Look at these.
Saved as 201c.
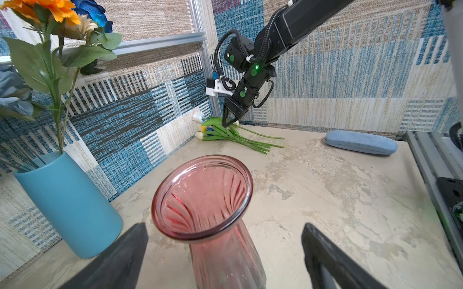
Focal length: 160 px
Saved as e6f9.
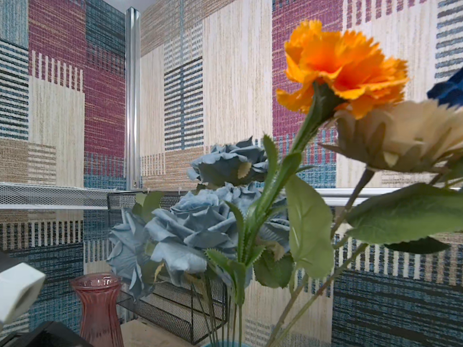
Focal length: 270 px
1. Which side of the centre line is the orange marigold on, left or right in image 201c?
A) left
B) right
A) left
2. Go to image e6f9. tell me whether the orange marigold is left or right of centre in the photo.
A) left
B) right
B) right
